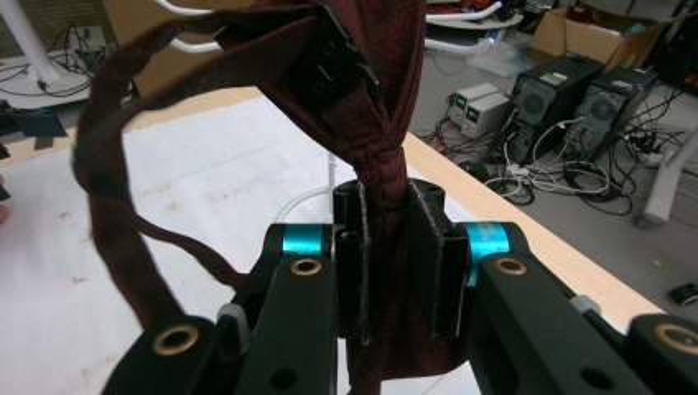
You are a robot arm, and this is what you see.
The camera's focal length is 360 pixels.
Input: Give an estimate of the distance between the spot at pixel [116, 125] and the dark red fabric strap at [374, 124].
Output: 7.1cm.
Input: depth from camera for the dark red fabric strap at [374, 124]
Output: 10.0cm.
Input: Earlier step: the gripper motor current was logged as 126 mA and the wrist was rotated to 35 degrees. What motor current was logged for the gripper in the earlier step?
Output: 126 mA
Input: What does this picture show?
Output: A black robotic gripper with blue bands holds a bunched dark red fabric item with straps above a table covered in white paper, with electronics and cables on the floor behind.
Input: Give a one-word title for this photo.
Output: Gripping
Input: What's the range from the camera to the spot at pixel [502, 37]?
Output: 260.6cm.
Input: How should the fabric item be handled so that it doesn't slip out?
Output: Grip the bunched part firmly
Input: Find the depth of the spot at pixel [249, 114].
Output: 52.3cm.
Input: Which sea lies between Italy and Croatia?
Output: The Adriatic Sea
